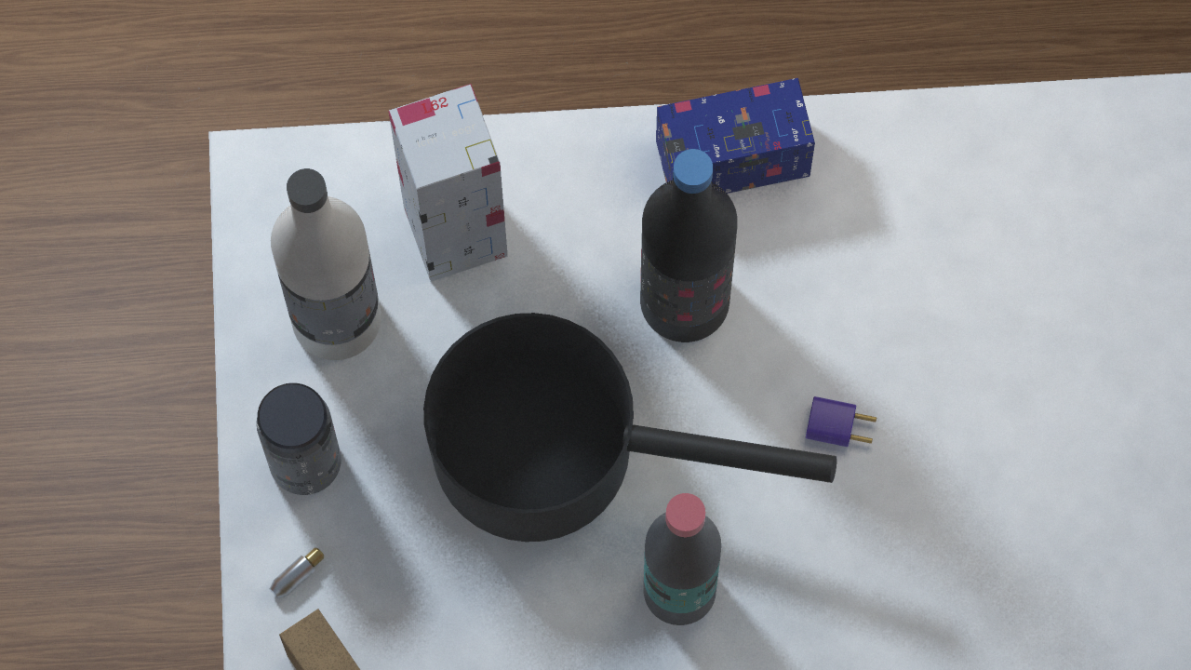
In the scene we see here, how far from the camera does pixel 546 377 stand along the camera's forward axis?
2.831 metres

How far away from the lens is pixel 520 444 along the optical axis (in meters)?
2.812

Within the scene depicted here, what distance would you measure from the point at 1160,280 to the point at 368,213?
2.220 feet

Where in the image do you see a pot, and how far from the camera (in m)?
(555,429), 2.816 m

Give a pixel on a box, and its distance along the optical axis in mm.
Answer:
(449,181), 2670 mm

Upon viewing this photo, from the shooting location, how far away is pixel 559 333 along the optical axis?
2.779 metres

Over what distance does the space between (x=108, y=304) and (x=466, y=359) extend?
45.03 inches

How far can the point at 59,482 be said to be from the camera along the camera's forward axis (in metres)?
3.773

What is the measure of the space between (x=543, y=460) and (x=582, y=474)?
0.112 ft

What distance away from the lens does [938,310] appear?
2.854 meters

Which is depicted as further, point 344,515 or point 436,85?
point 436,85

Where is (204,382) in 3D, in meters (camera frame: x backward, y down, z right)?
(-3.811, 0.054, -0.442)

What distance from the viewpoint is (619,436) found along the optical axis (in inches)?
110.78

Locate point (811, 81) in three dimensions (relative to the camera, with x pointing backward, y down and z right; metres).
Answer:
(-3.928, -0.295, 0.252)

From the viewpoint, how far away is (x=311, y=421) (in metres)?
2.688

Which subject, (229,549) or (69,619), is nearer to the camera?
(229,549)

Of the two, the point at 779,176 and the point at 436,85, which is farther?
the point at 436,85

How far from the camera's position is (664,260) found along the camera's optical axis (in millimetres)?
2673

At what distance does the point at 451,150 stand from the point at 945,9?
4.622 ft
